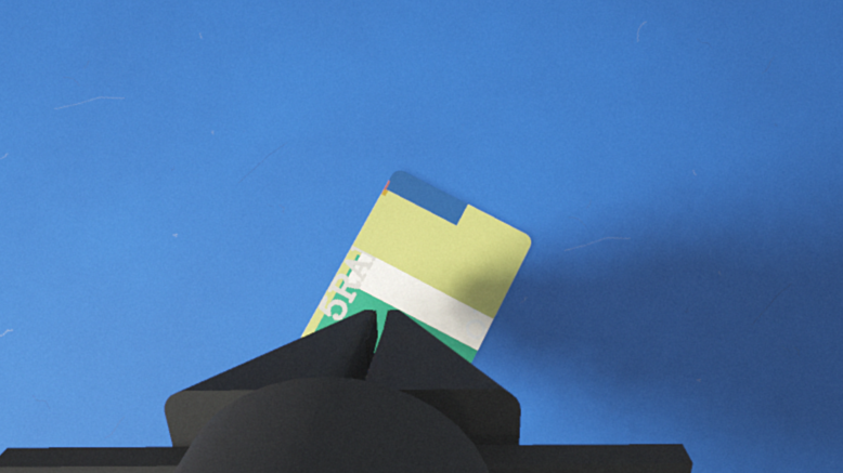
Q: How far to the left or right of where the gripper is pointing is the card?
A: Right 1.1cm.
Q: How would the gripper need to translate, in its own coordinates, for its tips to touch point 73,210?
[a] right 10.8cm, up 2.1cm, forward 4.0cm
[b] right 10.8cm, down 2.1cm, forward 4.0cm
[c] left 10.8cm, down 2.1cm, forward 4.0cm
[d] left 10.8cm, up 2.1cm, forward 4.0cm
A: d
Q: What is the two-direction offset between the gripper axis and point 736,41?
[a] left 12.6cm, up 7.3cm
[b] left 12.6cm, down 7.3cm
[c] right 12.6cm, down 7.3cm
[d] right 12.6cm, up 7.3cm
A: d
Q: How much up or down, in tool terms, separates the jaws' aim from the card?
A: Up 0.3cm.
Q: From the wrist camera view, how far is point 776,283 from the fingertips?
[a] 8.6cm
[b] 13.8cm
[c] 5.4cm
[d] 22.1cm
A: b
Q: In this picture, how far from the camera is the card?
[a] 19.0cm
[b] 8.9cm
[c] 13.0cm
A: a
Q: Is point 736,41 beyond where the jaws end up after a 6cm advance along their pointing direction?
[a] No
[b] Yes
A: b
